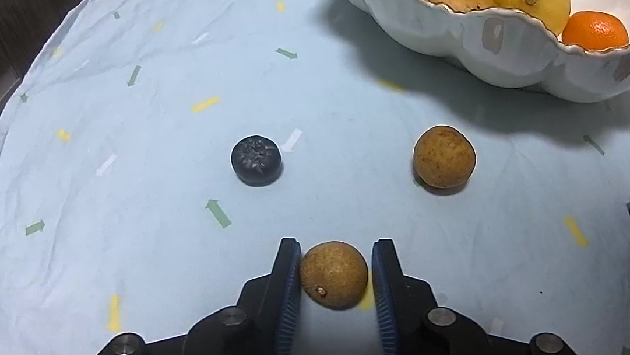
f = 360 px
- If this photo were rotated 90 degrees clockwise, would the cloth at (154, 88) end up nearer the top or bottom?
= top
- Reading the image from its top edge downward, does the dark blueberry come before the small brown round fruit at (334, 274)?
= yes
